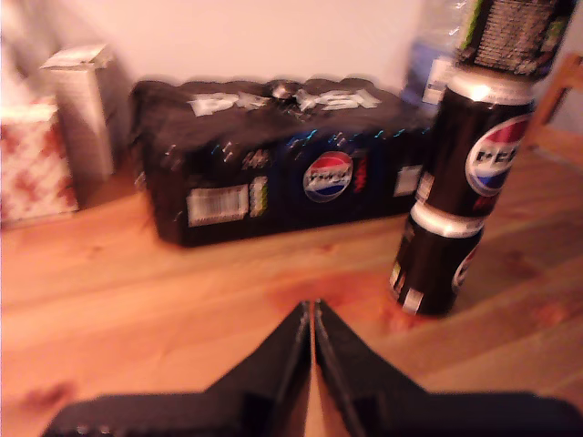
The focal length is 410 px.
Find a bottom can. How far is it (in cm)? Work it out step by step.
Location: (440, 241)
Opposite edges: (398, 252), (465, 272)
Span in pixels = sqrt((465 - 398)^2 + (272 - 252)^2) = 70 px
True span: about 6.0 cm
Distance from the camera = focal length * true span / span in pixels = 410 * 6.0 / 70 = 35.1 cm
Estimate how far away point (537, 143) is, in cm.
90.5
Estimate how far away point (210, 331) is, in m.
0.36
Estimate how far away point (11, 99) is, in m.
0.42
